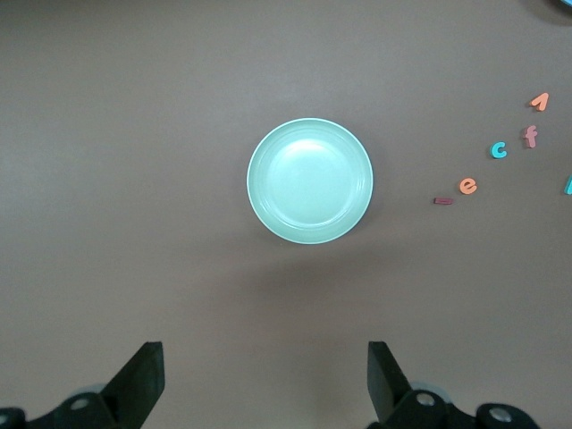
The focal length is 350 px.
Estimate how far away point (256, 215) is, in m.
0.580
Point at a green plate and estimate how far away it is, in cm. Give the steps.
Location: (309, 180)
Endpoints: (247, 181), (373, 181)
Size in pixels = 373 - 247 = 126 px
Actual size ~ 19.7 cm
Distance = focal length * actual size / size in pixels = 350 * 19.7 / 126 = 54.7 cm
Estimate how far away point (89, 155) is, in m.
0.573
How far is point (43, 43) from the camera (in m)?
0.542
